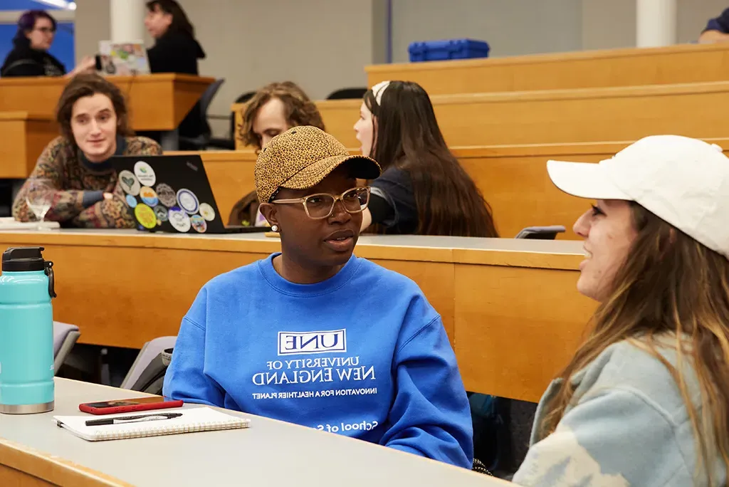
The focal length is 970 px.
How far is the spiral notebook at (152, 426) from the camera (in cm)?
143.4
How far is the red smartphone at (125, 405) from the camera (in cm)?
155.9
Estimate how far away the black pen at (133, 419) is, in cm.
145.8
